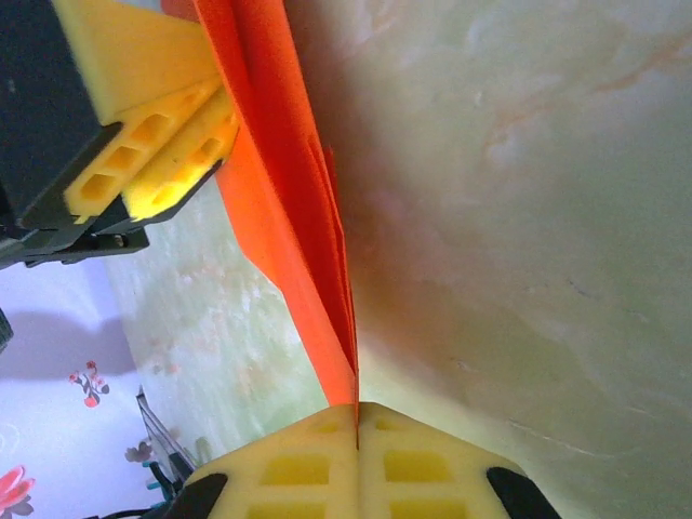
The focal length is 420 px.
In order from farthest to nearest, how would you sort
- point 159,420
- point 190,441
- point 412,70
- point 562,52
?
point 159,420 > point 190,441 > point 412,70 > point 562,52

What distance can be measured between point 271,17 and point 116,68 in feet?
0.125

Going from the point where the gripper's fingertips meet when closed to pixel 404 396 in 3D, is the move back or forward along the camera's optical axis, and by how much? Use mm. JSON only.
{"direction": "forward", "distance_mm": 22}

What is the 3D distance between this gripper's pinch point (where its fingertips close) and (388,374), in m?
0.028

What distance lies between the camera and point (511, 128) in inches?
2.82

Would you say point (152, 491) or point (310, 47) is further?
point (152, 491)

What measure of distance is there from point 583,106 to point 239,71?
0.084m

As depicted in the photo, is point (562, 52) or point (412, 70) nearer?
point (562, 52)

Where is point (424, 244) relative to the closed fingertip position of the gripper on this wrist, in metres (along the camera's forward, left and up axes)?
(0.002, -0.015, 0.040)

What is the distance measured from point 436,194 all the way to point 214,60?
73mm

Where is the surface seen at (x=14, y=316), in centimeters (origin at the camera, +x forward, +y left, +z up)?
(57.7, 46.4, -7.8)

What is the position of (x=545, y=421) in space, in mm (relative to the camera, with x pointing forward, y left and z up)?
(82, -38, -31)

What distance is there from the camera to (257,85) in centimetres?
11.1

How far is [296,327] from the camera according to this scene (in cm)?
15.1

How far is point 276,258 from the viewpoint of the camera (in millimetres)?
146

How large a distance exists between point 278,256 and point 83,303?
0.612 m

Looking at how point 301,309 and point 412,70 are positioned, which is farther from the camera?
point 301,309

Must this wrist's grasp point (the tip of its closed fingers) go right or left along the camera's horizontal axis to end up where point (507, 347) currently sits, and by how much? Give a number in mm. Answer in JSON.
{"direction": "right", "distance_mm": 30}

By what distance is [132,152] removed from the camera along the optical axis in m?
0.114

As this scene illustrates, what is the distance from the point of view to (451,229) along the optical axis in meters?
0.088

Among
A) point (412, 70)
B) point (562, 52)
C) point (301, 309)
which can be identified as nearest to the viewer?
point (562, 52)

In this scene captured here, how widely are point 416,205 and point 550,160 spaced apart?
31 mm

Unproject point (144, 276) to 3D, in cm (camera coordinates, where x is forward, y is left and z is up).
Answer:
(36.0, 17.6, -1.4)

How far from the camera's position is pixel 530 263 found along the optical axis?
0.076 m

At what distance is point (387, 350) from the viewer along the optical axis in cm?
11.6

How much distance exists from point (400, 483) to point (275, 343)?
4.76 inches

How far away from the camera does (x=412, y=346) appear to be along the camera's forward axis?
0.107 metres
